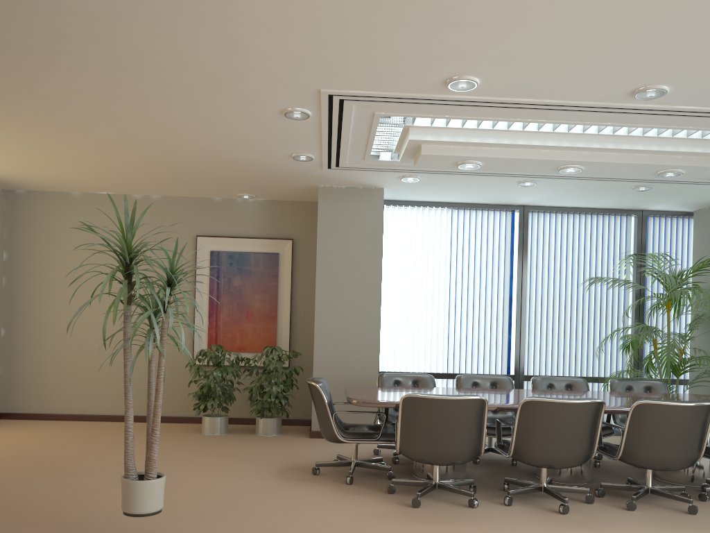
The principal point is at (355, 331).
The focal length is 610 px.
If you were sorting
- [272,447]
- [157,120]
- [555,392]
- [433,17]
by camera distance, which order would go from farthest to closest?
[272,447], [555,392], [157,120], [433,17]

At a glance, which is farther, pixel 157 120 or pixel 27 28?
pixel 157 120

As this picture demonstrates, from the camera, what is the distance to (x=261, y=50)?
3836 mm

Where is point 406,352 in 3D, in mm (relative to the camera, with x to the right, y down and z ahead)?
(690, 275, 8169)

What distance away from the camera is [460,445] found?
4524 millimetres

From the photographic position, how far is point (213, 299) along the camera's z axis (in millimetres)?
8194

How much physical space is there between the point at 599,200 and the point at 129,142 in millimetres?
5565

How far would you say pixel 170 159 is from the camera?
6.42 meters

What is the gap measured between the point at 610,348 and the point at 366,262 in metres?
3.65

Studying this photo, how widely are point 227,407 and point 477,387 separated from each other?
11.3 ft

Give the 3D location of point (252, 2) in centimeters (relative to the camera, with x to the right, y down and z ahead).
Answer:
(-55, -176, 328)

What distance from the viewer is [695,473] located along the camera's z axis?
18.0 feet

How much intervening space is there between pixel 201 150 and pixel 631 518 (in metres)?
4.99

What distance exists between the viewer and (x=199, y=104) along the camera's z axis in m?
4.80

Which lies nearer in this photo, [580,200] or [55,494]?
[55,494]

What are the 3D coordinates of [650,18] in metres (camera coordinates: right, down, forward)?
(1.60, -1.70, 3.32)

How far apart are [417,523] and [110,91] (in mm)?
3866

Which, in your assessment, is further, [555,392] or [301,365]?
[301,365]

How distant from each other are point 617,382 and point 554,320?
1.67 metres

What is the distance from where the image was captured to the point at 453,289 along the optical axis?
324 inches

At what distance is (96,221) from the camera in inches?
321

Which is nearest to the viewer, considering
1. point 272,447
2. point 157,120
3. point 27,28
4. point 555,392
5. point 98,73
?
point 27,28

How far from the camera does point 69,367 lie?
8144 mm
